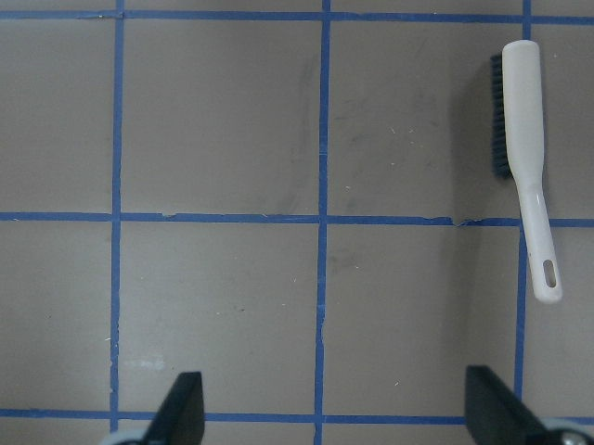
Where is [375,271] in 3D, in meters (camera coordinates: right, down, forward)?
(0.091, 0.056, 0.510)

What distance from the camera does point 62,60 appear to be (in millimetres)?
501

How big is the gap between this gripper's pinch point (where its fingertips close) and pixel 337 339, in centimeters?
36.3

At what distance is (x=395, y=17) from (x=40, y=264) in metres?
0.51

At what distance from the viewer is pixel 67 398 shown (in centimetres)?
51.6

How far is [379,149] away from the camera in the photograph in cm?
50.5

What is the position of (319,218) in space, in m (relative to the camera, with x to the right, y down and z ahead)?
(0.026, -0.007, 0.508)

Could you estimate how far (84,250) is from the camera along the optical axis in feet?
1.67

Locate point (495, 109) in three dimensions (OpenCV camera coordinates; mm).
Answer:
(230, -134, 502)

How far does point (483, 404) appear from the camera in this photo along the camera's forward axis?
131 millimetres

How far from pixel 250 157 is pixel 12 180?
0.926ft

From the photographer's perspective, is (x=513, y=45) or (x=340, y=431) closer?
(x=513, y=45)

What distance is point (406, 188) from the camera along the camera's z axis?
0.51 m

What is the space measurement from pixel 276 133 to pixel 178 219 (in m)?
0.15

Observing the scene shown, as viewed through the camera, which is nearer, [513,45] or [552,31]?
[513,45]

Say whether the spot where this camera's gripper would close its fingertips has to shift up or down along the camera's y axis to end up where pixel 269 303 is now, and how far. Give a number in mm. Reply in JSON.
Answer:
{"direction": "down", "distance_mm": 37}

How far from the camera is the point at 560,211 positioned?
0.51 m

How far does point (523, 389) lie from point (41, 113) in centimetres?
65.9

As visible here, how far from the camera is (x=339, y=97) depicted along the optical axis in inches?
19.79

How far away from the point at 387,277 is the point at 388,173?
0.12 metres

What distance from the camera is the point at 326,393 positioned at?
0.52 m

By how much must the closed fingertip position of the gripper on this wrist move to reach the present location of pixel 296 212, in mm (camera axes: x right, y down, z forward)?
(-14, -71, 347)

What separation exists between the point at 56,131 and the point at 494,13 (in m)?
0.53

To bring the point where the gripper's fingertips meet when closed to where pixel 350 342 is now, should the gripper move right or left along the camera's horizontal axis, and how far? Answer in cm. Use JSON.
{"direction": "right", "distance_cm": 5.0}
